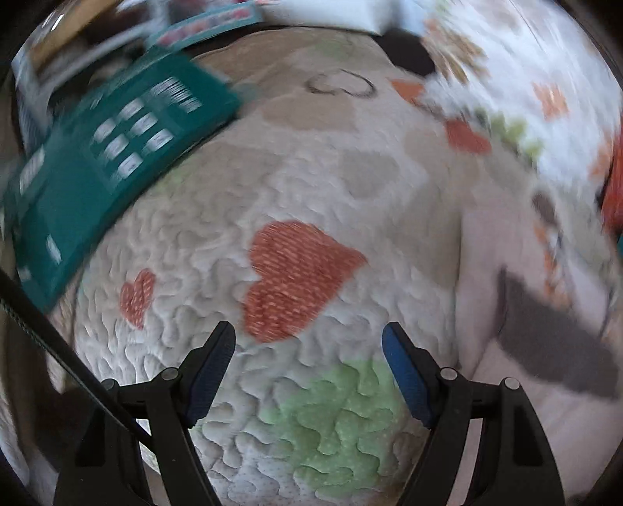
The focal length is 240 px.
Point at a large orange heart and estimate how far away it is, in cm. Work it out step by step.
Location: (295, 276)
Opposite edges: (244, 320), (325, 233)
Span in pixels = √((325 - 244)² + (320 - 233)²) = 119 px
True span ≈ 8.7 cm
Depth = focal length · true span / span in pixels = 240 · 8.7 / 119 = 17.5 cm
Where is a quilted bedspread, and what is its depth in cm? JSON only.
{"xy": [304, 187], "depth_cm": 20.0}
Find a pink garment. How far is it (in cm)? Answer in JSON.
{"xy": [506, 311], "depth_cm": 15.2}
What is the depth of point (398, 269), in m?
0.17
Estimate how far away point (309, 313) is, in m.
0.15
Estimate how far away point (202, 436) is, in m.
0.12
